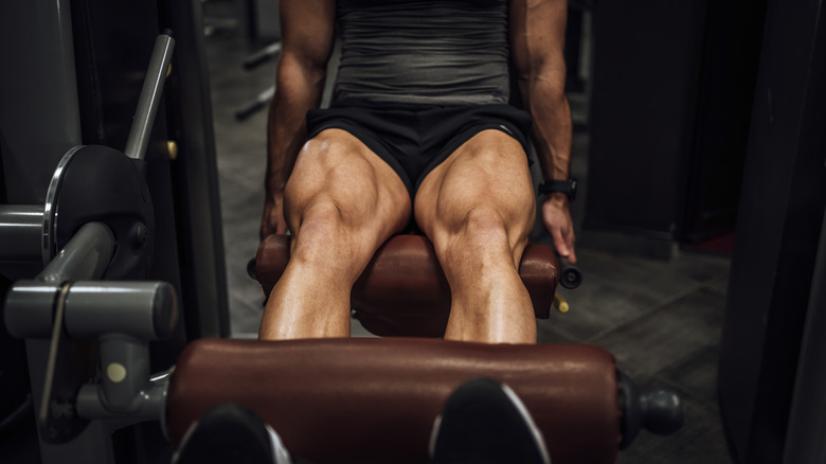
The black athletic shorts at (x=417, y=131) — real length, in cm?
38

